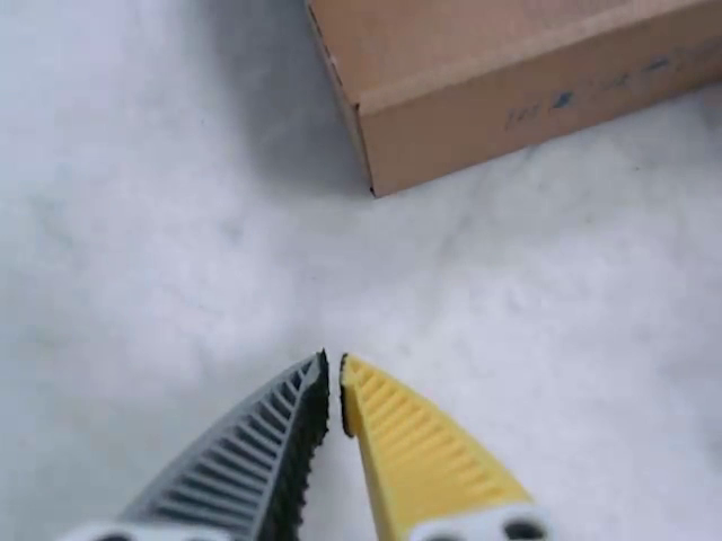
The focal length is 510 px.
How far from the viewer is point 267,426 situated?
9.9cm

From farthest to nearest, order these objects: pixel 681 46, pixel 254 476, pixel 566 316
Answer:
pixel 566 316 > pixel 681 46 > pixel 254 476

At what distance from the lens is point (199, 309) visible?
148mm

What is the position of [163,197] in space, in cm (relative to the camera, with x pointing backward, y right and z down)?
(-15.5, -6.0, -2.2)

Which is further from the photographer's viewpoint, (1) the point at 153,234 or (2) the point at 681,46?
(1) the point at 153,234

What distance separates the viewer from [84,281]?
0.151m

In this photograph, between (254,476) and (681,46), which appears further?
(681,46)

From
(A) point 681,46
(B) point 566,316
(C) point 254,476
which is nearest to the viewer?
(C) point 254,476

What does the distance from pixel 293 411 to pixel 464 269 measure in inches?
2.62

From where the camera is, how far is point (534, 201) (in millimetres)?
148

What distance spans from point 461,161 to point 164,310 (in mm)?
95

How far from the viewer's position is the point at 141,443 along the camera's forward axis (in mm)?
142

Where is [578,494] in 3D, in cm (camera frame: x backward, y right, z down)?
(-13.4, 5.7, 5.8)

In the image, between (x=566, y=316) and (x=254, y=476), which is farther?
(x=566, y=316)

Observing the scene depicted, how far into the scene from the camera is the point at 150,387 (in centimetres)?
14.4

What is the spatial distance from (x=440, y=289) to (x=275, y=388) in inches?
2.26

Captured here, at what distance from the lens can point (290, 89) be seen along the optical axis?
0.159m

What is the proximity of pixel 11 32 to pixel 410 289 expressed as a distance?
0.159m

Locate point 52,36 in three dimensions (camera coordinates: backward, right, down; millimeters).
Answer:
(-168, -102, -78)

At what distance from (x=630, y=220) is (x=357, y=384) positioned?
93 mm

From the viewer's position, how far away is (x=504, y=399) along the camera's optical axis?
139mm

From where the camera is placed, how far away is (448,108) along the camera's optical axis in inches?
4.08
